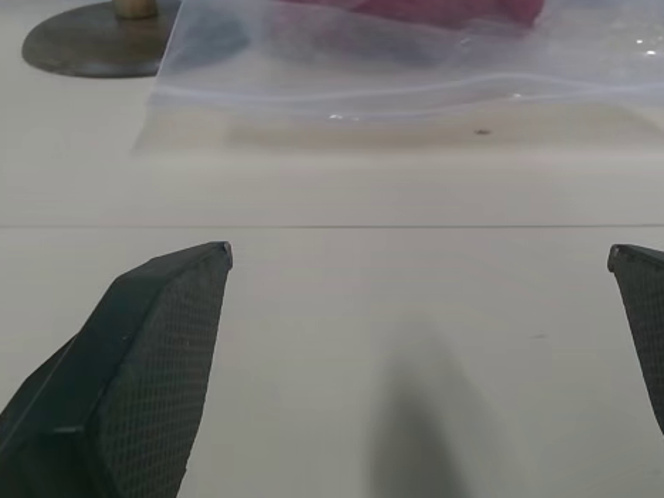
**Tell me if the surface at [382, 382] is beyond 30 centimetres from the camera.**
No

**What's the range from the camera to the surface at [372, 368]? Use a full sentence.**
The surface at [372, 368] sits 17.4 centimetres from the camera.

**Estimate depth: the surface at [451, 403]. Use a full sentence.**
The surface at [451, 403] appears at a camera distance of 16.3 centimetres.

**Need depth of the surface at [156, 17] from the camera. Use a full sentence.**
The surface at [156, 17] sits 44.4 centimetres from the camera.

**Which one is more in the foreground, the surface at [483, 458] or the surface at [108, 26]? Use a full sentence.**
Between the surface at [483, 458] and the surface at [108, 26], the one that comes first in depth is the surface at [483, 458].

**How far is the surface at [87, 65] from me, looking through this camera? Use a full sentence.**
The estimated depth of the surface at [87, 65] from the camera is 38.4 centimetres.

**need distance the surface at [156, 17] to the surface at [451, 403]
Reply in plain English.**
Straight-line distance, the surface at [156, 17] to the surface at [451, 403]: 40.2 centimetres.

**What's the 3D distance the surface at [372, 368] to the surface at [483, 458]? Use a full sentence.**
The surface at [483, 458] lies at a distance from the surface at [372, 368] of about 4.2 centimetres.

